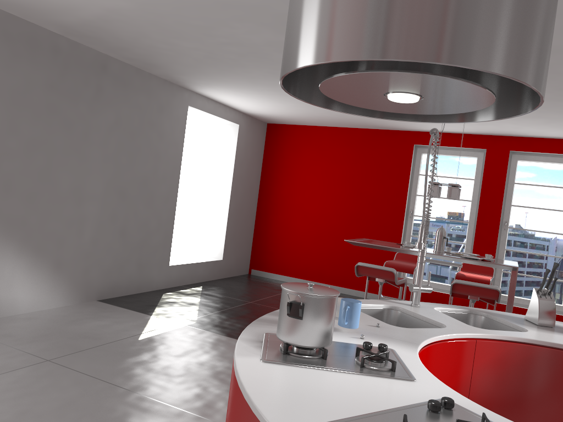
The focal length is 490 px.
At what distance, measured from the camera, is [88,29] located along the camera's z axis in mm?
4222

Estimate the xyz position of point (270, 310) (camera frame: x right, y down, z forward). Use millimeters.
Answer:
(-129, 1200, 5865)

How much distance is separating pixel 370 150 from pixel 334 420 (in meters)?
6.71

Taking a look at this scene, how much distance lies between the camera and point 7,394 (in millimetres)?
2885

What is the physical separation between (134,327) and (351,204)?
4.14m

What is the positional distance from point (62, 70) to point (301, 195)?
4.31m

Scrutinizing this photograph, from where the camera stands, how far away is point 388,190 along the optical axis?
24.2 feet

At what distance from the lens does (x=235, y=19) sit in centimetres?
353

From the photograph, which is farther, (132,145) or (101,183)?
(132,145)

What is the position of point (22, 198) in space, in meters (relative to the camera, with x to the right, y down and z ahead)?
(-2.31, -0.11, 4.36)

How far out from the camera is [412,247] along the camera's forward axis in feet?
17.5

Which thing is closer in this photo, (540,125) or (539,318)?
(539,318)

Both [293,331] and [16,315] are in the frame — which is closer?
[293,331]

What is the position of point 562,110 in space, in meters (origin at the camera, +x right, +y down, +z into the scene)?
(2.86, -1.02, 4.96)

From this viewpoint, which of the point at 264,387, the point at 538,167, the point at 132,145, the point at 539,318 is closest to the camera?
the point at 264,387

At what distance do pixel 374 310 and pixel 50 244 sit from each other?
348 cm

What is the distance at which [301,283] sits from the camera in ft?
5.27

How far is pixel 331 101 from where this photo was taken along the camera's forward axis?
1.53 meters

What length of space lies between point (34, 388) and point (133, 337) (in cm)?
125

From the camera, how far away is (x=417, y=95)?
48.1 inches

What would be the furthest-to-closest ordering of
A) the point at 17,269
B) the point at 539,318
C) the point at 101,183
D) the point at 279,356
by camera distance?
the point at 101,183, the point at 17,269, the point at 539,318, the point at 279,356

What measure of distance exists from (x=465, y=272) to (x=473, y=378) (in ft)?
13.3

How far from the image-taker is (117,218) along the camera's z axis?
5443 mm
